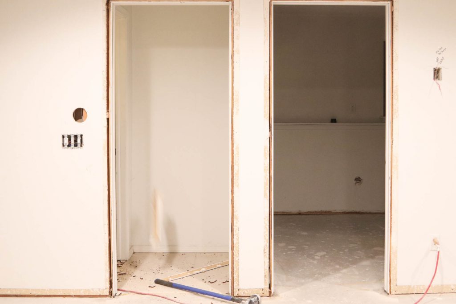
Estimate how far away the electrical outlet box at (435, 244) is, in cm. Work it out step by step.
Endpoints: (436, 235), (435, 251)
Actual span ≈ 10.8 cm
Apparent span = √((436 − 435)² + (251 − 235)²) = 16 px
Focal length ≈ 360 px
Depth = focal length × actual span ÷ apparent span = 360 × 10.8 ÷ 16 = 243.0 cm
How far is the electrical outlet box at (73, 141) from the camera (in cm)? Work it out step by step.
Endpoints: (61, 141), (83, 141)
Actual span ≈ 14.9 cm
Apparent span = 83 − 61 = 22 px
Depth = focal length × actual span ÷ apparent span = 360 × 14.9 ÷ 22 = 243.8 cm
